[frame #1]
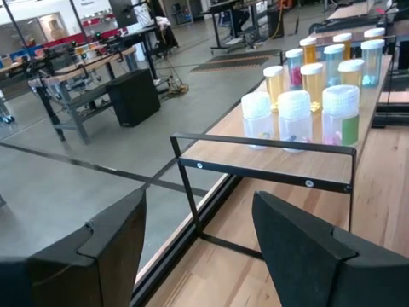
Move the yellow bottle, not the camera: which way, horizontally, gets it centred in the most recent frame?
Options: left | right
left
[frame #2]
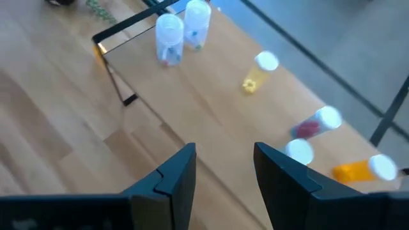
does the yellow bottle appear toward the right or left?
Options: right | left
right
